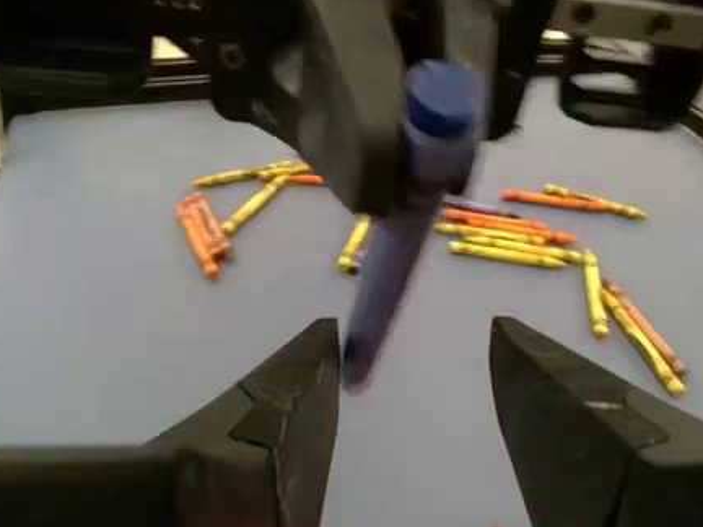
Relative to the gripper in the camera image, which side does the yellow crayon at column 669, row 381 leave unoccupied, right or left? Left.
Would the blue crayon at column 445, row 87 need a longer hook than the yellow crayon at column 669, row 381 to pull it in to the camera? No.
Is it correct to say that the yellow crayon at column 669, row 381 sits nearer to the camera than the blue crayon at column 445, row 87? No.
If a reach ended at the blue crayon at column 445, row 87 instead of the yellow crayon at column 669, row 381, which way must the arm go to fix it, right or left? Right.
